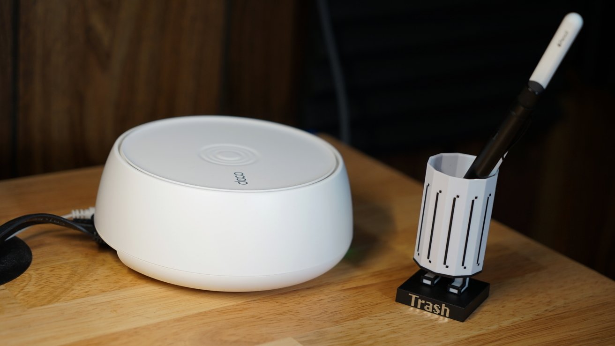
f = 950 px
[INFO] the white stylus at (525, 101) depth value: 51.2 cm
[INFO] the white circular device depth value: 52.6 cm
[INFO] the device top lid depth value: 58.8 cm
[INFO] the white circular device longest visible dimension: 14.4 cm
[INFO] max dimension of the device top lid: 13.4 cm
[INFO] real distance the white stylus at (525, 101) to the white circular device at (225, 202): 17.2 cm
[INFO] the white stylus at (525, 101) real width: 1.0 cm
